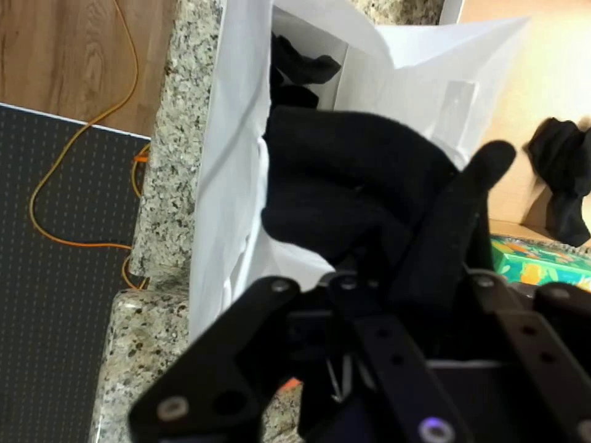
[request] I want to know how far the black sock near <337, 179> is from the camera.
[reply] About 15.0 centimeters.
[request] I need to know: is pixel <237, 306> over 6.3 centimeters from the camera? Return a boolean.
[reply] true
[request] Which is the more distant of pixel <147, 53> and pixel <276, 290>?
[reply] Looks like pixel <147, 53>.
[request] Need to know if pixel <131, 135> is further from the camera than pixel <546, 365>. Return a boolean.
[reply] true
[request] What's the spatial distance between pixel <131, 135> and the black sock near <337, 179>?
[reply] The distance is about 128.2 centimeters.
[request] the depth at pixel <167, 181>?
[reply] Pixel <167, 181> sits about 54.6 centimeters away.
